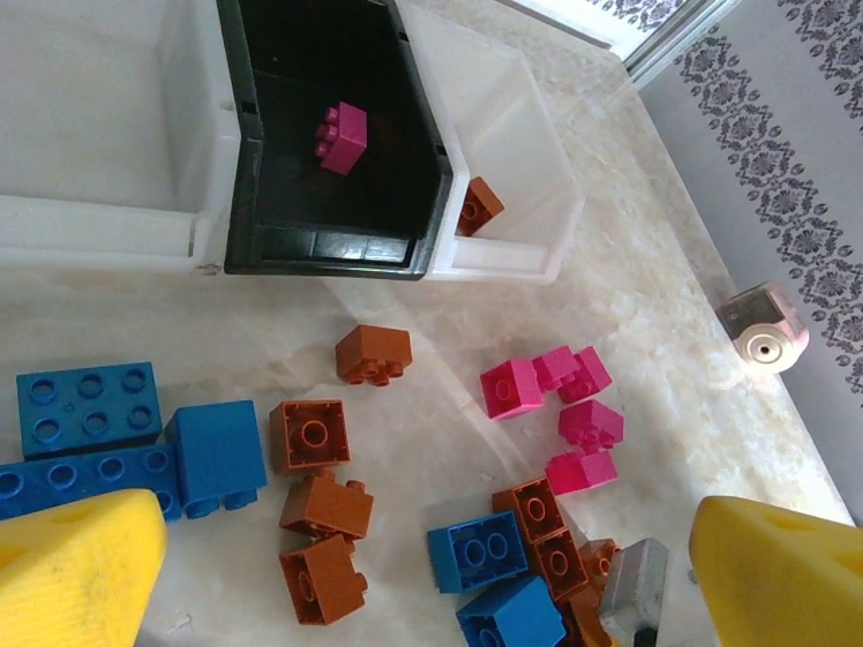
Q: A tight bounding box around the pink brick at pixel (510, 387) must grow to also include the orange lego at pixel (372, 353). Which side edge has to be pushed outward, the left or right one?
A: Left
Q: If the orange lego at pixel (372, 353) started tipping sideways toward the pink brick at pixel (510, 387), which side of the orange lego at pixel (372, 353), left or right as the camera sees it, would need a brace?
A: Right
